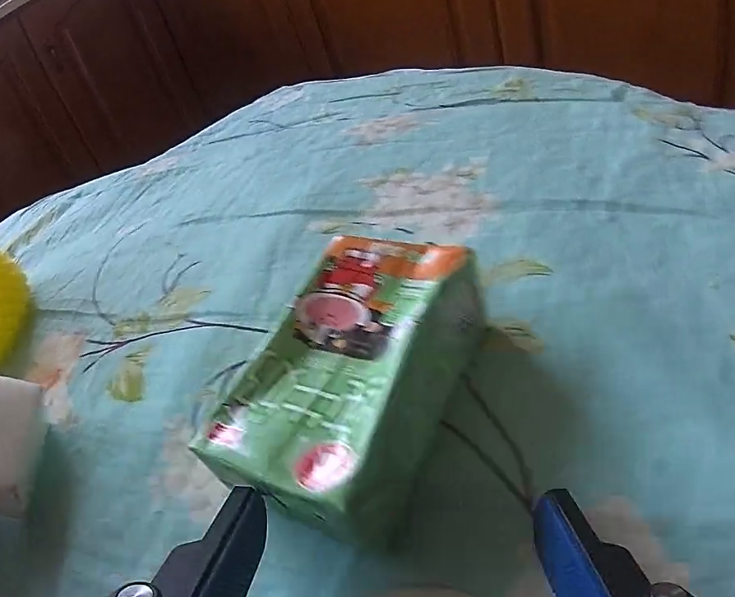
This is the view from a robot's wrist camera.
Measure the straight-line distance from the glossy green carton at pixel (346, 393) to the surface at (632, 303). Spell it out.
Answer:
ten centimetres
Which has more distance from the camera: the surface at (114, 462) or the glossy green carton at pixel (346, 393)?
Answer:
the surface at (114, 462)
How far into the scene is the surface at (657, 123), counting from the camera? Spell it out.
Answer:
twenty-three centimetres
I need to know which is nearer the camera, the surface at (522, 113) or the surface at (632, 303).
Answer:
the surface at (632, 303)
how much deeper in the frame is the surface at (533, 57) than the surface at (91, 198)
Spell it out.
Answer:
thirty-eight centimetres
